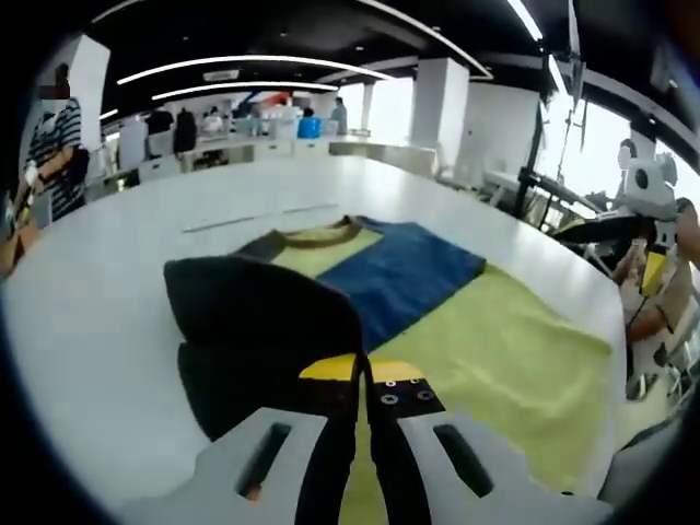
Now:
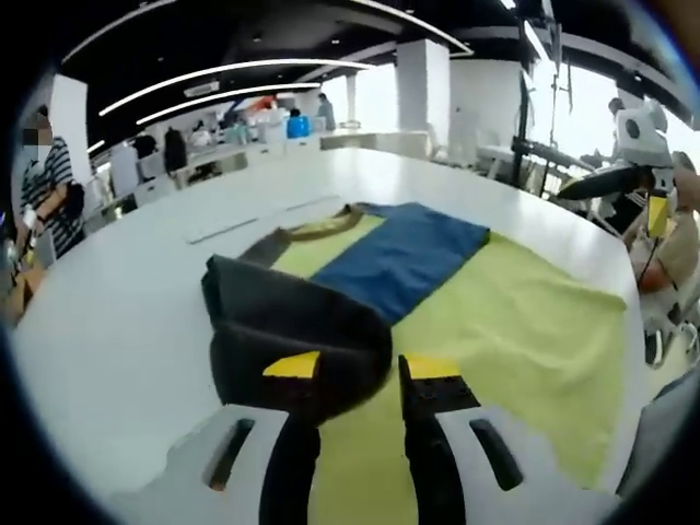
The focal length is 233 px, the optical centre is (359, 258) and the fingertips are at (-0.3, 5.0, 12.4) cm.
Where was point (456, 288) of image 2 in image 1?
[444, 316]
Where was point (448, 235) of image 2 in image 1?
[444, 261]
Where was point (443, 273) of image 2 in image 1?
[433, 300]
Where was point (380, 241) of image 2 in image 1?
[374, 258]
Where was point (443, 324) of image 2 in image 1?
[426, 353]
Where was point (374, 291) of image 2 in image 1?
[361, 309]
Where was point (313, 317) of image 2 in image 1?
[297, 328]
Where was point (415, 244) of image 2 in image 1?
[408, 266]
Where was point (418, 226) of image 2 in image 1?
[414, 248]
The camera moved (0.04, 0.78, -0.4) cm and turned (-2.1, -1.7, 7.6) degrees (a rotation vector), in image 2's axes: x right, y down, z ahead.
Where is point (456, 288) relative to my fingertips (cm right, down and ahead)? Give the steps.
Same point in image 1: (444, 316)
Lens distortion: small
With the camera's turn undone = (444, 316) rotated by (2.1, 1.7, -7.6) degrees = (458, 295)
Parallax in y = 295 − 288 = 7 px, too small to triangulate
Estimated depth ≈ 20.8 cm
Right of the camera ≈ 9.3 cm
Down from the camera ≈ 2.8 cm
From the fingertips = (right, down, depth) − fingertips = (9.3, 2.8, 20.8) − (-0.3, 5.0, 12.4) = (9.6, -2.2, 8.4) cm
Between the fingers? no
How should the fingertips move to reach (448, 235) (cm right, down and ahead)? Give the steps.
Same point in image 1: (444, 261)
Lens distortion: small
With the camera's turn undone = (444, 261) rotated by (2.1, 1.7, -7.6) degrees = (451, 241)
Parallax in y = 241 − 235 = 6 px, too small to triangulate
Estimated depth ≈ 27.7 cm
Right of the camera ≈ 11.3 cm
Down from the camera ≈ -2.9 cm
From the fingertips = (right, down, depth) − fingertips = (11.3, -2.9, 27.7) − (-0.3, 5.0, 12.4) = (11.6, -7.9, 15.3) cm
Between the fingers? no
